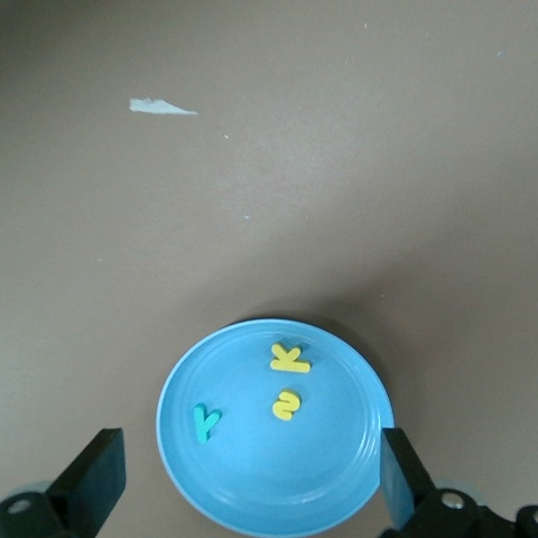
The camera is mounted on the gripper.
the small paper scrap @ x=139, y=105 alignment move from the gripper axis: left 4.1in; up 7.1in
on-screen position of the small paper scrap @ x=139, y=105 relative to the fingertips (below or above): above
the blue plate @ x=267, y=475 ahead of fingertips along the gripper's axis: 8.2in
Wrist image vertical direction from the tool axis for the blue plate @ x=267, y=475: down
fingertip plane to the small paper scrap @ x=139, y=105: 7.9in
